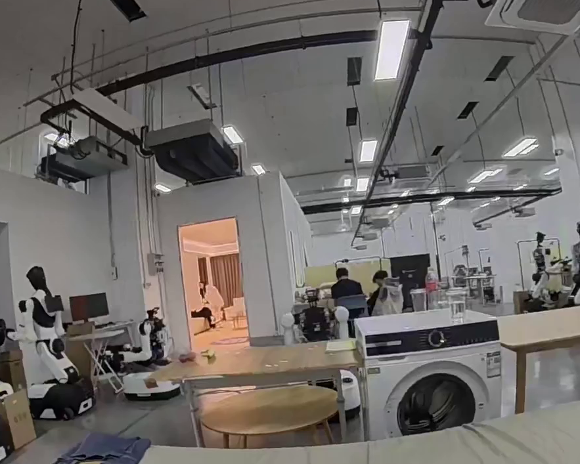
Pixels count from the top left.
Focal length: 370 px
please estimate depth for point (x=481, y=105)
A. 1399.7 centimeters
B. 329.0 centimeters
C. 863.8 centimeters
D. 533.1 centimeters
C. 863.8 centimeters
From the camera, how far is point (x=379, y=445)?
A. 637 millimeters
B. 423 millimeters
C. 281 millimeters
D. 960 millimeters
D. 960 millimeters
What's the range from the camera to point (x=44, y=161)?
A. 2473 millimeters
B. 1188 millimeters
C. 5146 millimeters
C. 5146 millimeters
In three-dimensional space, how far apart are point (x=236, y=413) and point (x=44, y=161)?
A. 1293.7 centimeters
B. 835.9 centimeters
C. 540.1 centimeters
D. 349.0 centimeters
C. 540.1 centimeters
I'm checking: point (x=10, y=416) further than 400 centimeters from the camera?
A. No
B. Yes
A. No
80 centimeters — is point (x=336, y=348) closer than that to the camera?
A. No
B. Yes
A. No
